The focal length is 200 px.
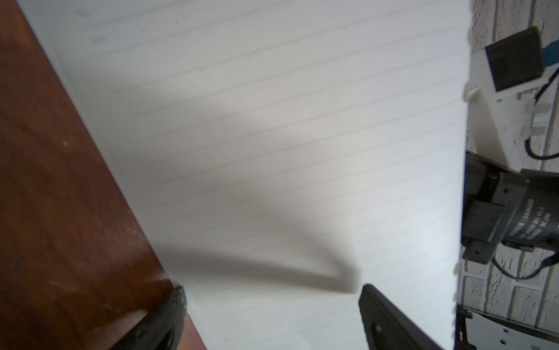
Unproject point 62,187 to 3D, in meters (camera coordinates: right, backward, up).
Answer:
(-0.068, -0.062, -0.003)

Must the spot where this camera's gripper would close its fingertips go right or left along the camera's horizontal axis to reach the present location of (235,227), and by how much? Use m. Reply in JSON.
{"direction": "left", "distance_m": 0.018}

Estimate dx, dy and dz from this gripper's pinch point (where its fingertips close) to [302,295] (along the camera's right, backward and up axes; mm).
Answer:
(14, -10, -9)

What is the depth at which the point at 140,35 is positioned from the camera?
59 mm

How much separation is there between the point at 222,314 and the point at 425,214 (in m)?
0.112

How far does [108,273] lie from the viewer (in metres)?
0.073

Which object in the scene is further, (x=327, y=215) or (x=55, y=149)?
(x=327, y=215)

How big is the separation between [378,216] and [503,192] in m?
0.124

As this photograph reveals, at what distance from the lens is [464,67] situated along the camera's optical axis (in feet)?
0.239

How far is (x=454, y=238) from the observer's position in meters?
0.102

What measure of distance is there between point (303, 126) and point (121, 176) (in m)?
0.070

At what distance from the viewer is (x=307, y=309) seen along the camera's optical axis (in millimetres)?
109

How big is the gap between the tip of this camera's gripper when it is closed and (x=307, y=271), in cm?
1.8

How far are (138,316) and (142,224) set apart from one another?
0.036m

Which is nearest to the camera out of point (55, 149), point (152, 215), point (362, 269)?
point (55, 149)

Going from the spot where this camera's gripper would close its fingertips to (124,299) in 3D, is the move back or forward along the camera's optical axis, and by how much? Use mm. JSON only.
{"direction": "back", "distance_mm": 18}

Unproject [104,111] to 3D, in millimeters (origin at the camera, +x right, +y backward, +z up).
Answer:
(-56, -64, 21)

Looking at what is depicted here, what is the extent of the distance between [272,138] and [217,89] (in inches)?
0.95

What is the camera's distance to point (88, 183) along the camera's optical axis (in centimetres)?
6.7

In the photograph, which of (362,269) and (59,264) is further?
(362,269)

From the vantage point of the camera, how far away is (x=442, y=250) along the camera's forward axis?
10.4 cm

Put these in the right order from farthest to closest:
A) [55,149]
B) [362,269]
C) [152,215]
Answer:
[362,269] → [152,215] → [55,149]

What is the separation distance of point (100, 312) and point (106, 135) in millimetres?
60

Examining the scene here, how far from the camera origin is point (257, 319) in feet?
0.350

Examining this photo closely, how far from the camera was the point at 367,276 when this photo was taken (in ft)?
0.346

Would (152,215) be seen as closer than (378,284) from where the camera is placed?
Yes

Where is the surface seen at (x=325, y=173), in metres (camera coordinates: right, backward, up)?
(0.020, -0.080, 0.002)
